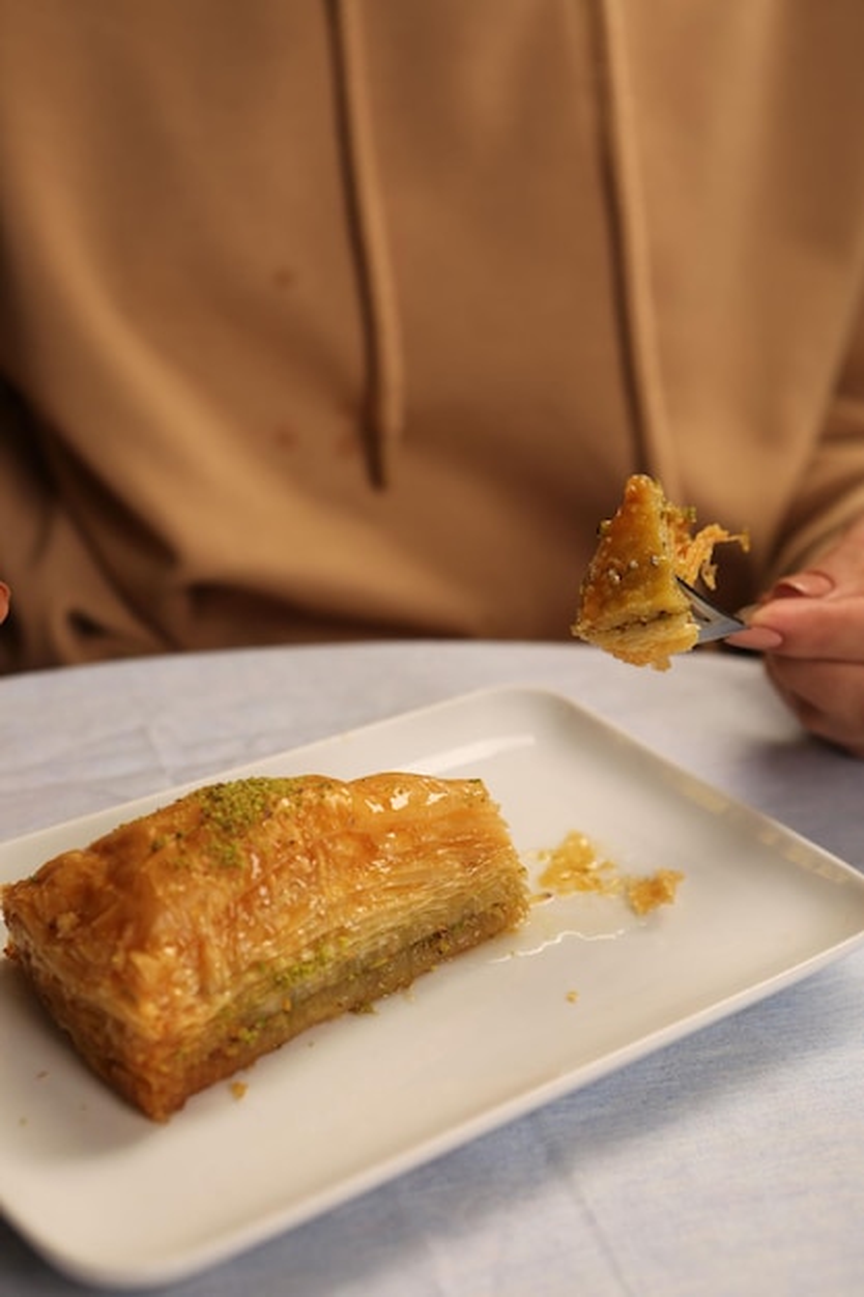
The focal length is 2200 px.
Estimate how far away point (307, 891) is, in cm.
44.3
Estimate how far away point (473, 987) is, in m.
0.46
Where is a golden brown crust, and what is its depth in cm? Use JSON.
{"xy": [645, 577], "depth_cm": 46.9}
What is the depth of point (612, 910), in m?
0.48
